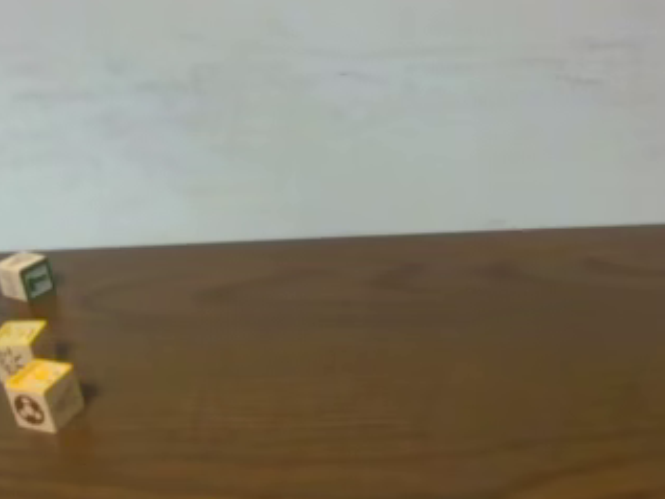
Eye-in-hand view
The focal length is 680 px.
Q: Is the horizontal gap from the green-faced cube at pixel x=24, y=275 to the right edge bigger than half the image width?
A: yes
Q: Taking image rows numbered from the bottom, is the row of the green-faced cube at pixel x=24, y=275 minus the row of the yellow-faced cube at pixel x=43, y=388 positive or negative?
A: positive
Q: If the photo were rotated 90 degrees clockwise, which would be further right: the green-faced cube at pixel x=24, y=275 or the yellow-faced cube at pixel x=43, y=388?
A: the green-faced cube
Q: Moving the yellow-faced cube at pixel x=43, y=388 away from the photo's centre by pulling: which side is the puller on, left or right?
A: left
